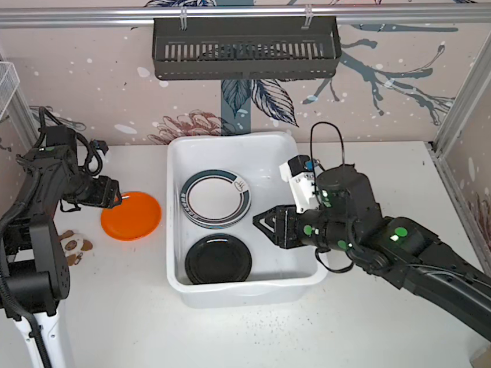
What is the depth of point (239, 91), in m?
1.14
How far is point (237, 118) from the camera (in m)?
1.21
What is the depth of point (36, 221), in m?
0.57
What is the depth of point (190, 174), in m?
1.11
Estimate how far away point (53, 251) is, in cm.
57.1
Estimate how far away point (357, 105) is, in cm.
118.1
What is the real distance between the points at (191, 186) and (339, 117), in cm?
46.9
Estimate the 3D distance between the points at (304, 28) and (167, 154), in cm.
43.2
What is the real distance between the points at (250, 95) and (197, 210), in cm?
35.3
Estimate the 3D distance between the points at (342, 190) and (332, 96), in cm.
66.4
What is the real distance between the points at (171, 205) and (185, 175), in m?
0.21
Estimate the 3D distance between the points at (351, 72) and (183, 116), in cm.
47.0
